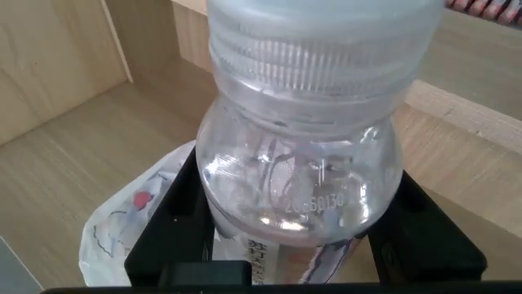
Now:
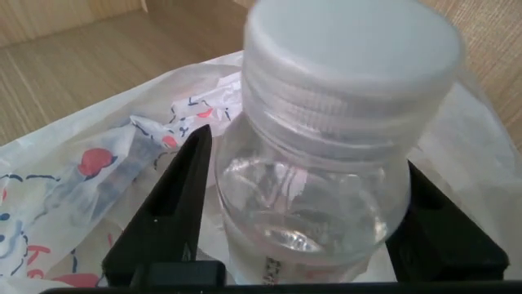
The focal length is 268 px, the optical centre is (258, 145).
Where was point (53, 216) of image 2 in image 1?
[127, 230]
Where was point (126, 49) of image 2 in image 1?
[125, 116]
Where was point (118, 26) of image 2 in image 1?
[114, 97]
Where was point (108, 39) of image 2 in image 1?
[110, 109]
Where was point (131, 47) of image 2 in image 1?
[129, 114]
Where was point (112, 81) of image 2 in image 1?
[123, 142]
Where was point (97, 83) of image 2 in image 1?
[112, 145]
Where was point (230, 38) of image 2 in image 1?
[197, 100]
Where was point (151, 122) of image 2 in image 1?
[169, 173]
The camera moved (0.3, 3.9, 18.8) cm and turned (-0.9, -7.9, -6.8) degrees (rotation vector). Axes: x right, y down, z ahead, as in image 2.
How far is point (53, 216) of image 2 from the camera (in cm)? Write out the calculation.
Match in image 1: (127, 230)
Lens distortion: small
With the camera's turn undone = (127, 230) rotated by (0.9, 7.9, 6.8) degrees = (162, 208)
Disparity in x = 162 - 53 = 109 px
Pixels from centre = 162 - 258 = -96 px
Depth = (focal length · move right - pixels from centre · move ahead) / disparity = (268 · 0.3 - (-96) · 18.8) / 109 = (80.4 - (-1804.8)) / 109 = 1885.2 / 109 = 17.3 cm
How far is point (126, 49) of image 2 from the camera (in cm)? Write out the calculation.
Match in image 1: (125, 116)
Lens distortion: small
With the camera's turn undone = (125, 116) rotated by (0.9, 7.9, 6.8) degrees = (172, 101)
Disparity in y = 101 - 49 = 52 px
Pixels from centre = 101 - 145 = -44 px
Depth = (focal length · move down - pixels from centre · move ahead) / disparity = (268 · 3.9 - (-44) · 18.8) / 52 = (1045.2 - (-827.2)) / 52 = 1872.4 / 52 = 36.0 cm
